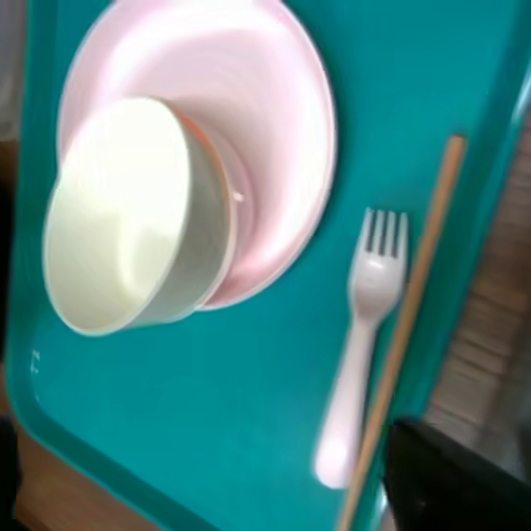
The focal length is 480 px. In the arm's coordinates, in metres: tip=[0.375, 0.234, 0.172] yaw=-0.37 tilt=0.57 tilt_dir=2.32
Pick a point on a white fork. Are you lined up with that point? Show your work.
White fork: pixel (376, 278)
Where the gripper would land: (372, 280)
Offset right in the image: about 0.002 m
Offset up in the image: about 0.002 m
Image right, in the arm's axes = (cos(yaw), sin(yaw)) = (cos(-0.37), sin(-0.37)) = (0.932, -0.362)
Image up, in the arm's axes = (-sin(yaw), cos(yaw)) = (0.362, 0.932)
Move = offset right * image right + offset up * image up = 0.002 * (0.932, -0.362) + 0.002 * (0.362, 0.932) = (0.003, 0.001) m
Goal = tip + move = (0.375, 0.234) + (0.003, 0.001) = (0.378, 0.235) m
Length of the move = sqrt(0.003^2 + 0.001^2) = 0.003 m
Lined up (within 0.02 m)? 0.003 < 0.02, so yes
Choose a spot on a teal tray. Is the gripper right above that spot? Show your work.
Teal tray: pixel (177, 406)
Where the gripper would land: (372, 280)
Offset right in the image: about -0.123 m
Offset up in the image: about -0.105 m
Image right, in the arm's axes = (cos(yaw), sin(yaw)) = (cos(-0.37), sin(-0.37)) = (0.932, -0.362)
Image up, in the arm's axes = (-sin(yaw), cos(yaw)) = (0.362, 0.932)
Move = offset right * image right + offset up * image up = -0.123 * (0.932, -0.362) + (-0.105) * (0.362, 0.932) = (-0.153, -0.053) m
Goal = tip + move = (0.375, 0.234) + (-0.153, -0.053) = (0.222, 0.181) m
Length of the move = sqrt((-0.153)^2 + (-0.053)^2) = 0.162 m
Lined up (within 0.02 m)? 0.162 >= 0.02, so no
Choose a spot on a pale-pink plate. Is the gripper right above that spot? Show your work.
Pale-pink plate: pixel (216, 56)
Where the gripper would land: (372, 280)
Offset right in the image: about -0.093 m
Offset up in the image: about 0.115 m
Image right, in the arm's axes = (cos(yaw), sin(yaw)) = (cos(-0.37), sin(-0.37)) = (0.932, -0.362)
Image up, in the arm's axes = (-sin(yaw), cos(yaw)) = (0.362, 0.932)
Move = offset right * image right + offset up * image up = -0.093 * (0.932, -0.362) + 0.115 * (0.362, 0.932) = (-0.045, 0.141) m
Goal = tip + move = (0.375, 0.234) + (-0.045, 0.141) = (0.330, 0.375) m
Length of the move = sqrt((-0.045)^2 + 0.141^2) = 0.148 m
Lined up (within 0.02 m)? 0.148 >= 0.02, so no
